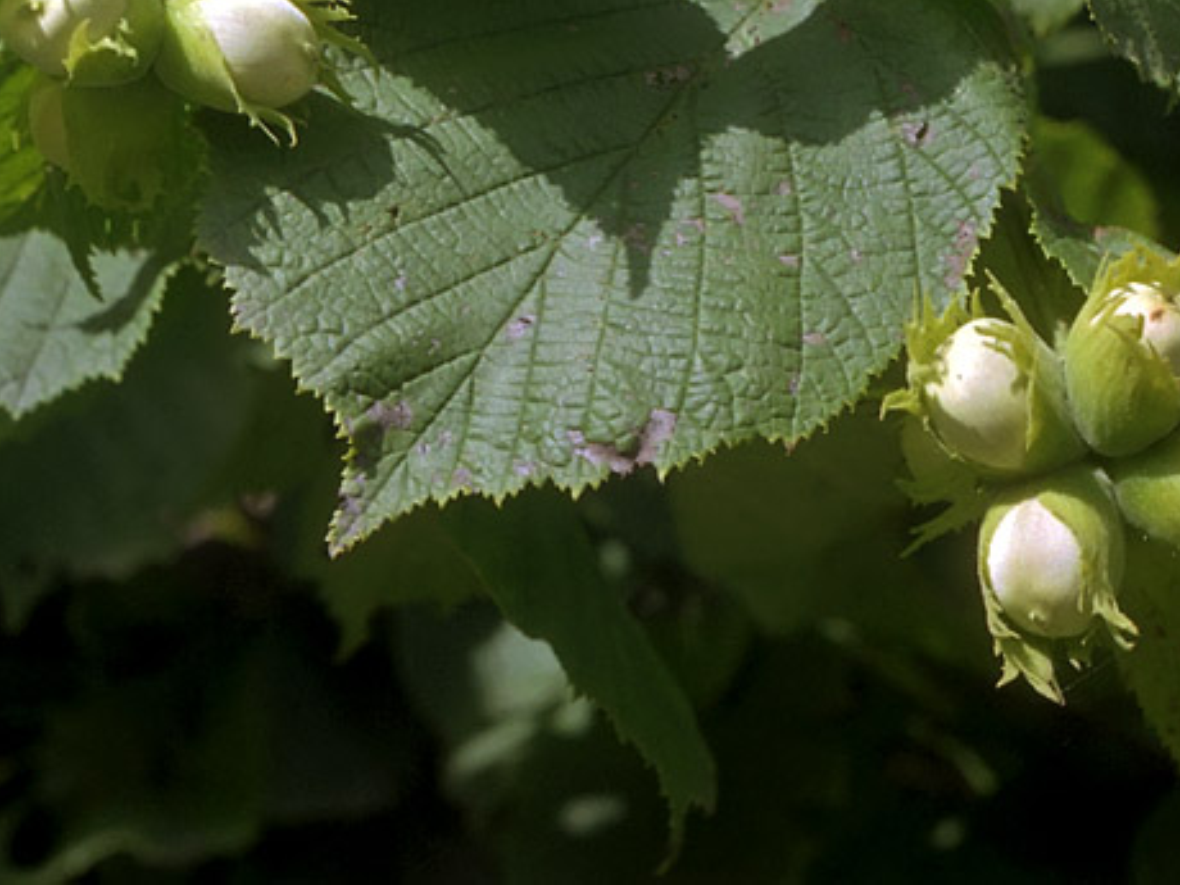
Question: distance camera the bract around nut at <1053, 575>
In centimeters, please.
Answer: 31.9 cm.

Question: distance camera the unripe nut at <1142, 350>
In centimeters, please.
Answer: 32.4 cm.

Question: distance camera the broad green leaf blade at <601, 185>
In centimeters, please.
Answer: 34.1 cm.

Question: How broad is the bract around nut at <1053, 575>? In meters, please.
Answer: 0.015 m.

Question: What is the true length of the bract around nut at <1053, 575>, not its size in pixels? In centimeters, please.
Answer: 2.3 cm.

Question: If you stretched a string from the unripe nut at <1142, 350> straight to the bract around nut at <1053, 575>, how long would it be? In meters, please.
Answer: 0.025 m.

